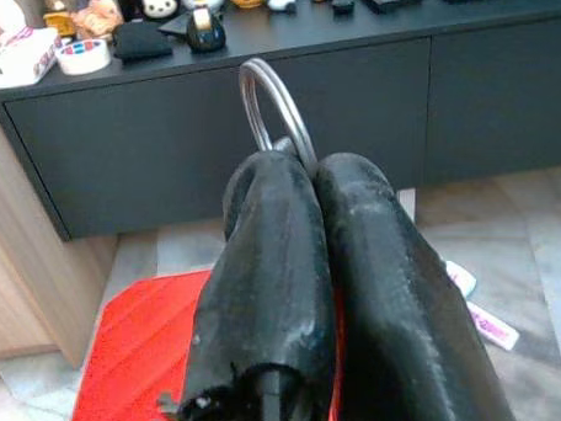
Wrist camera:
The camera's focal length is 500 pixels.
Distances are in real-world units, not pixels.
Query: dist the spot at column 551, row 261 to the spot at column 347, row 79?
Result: ~0.631 m
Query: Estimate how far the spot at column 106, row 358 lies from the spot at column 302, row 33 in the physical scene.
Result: ~0.634 m
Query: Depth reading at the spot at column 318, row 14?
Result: ~0.953 m
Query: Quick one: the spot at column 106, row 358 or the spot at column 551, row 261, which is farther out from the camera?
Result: the spot at column 551, row 261
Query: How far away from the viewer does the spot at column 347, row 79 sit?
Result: ~0.868 m
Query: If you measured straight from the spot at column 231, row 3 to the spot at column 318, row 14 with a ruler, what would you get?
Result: ~0.231 m
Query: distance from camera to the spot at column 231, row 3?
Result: ~1.078 m
